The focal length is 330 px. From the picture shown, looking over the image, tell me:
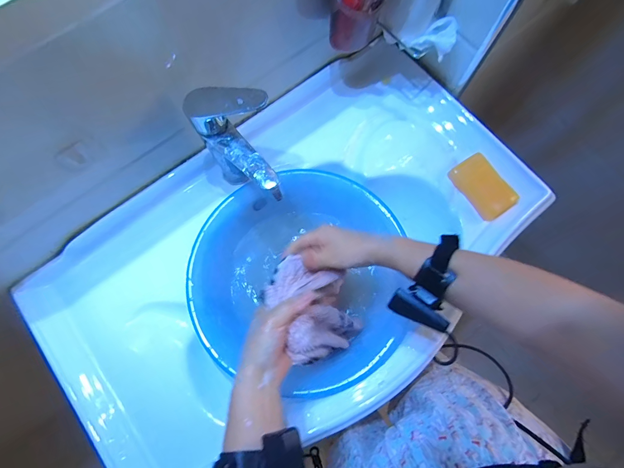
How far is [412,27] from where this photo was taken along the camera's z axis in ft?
1.628

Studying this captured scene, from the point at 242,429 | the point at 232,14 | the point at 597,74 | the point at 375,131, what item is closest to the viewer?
the point at 242,429

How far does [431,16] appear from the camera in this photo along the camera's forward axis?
0.498 m

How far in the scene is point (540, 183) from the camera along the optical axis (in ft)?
1.791

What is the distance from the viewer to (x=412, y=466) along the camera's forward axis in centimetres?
34.3

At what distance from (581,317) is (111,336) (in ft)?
1.963

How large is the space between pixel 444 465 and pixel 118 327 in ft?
1.585

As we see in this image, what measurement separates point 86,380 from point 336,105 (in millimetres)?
604

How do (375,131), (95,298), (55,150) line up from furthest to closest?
1. (375,131)
2. (95,298)
3. (55,150)

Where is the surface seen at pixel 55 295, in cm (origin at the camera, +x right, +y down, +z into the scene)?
(-39.3, 9.5, 50.1)

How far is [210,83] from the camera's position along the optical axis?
49.3 cm

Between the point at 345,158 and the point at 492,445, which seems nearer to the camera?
the point at 492,445

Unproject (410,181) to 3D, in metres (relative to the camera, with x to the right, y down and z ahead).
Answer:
(0.174, -0.093, 0.575)

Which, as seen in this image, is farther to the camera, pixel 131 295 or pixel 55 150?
pixel 131 295

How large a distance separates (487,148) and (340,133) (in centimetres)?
25.6

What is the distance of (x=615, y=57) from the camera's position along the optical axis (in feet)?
2.412

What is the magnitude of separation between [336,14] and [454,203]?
350mm

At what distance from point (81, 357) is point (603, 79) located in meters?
1.243

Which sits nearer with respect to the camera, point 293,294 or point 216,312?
point 293,294

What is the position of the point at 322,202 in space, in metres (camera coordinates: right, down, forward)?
(0.019, -0.056, 0.594)

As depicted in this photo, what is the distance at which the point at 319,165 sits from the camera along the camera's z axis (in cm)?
58.2

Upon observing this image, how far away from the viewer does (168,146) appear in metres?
0.503

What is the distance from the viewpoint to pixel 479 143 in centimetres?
57.2
